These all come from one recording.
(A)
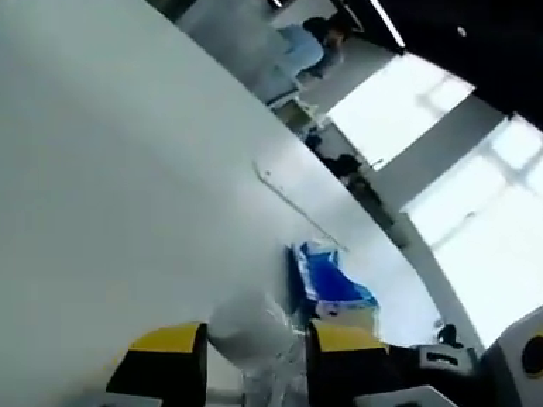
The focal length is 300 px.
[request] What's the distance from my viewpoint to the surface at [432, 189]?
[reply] Around 2.7m
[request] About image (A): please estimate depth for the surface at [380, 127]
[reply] Around 3.6m
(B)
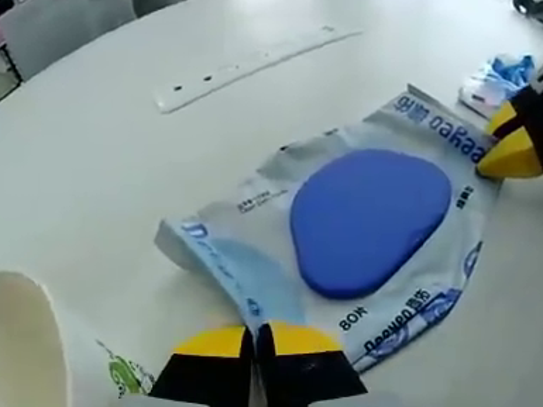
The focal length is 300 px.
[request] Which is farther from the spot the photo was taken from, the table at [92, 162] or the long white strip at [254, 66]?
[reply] The long white strip
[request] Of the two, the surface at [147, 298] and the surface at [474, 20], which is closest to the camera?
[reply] The surface at [147, 298]
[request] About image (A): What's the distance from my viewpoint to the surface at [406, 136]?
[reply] Around 3.2m
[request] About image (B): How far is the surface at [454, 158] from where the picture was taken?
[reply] Around 0.2m
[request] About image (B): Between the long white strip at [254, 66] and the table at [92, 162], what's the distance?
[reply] Around 0.2m
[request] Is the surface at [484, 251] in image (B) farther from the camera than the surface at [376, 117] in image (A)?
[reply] No
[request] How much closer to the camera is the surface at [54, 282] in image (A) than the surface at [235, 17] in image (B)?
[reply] 0.3m
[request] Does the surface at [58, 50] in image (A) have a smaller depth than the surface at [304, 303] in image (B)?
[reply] No
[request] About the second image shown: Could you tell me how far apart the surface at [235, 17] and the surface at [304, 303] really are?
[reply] Around 0.5m
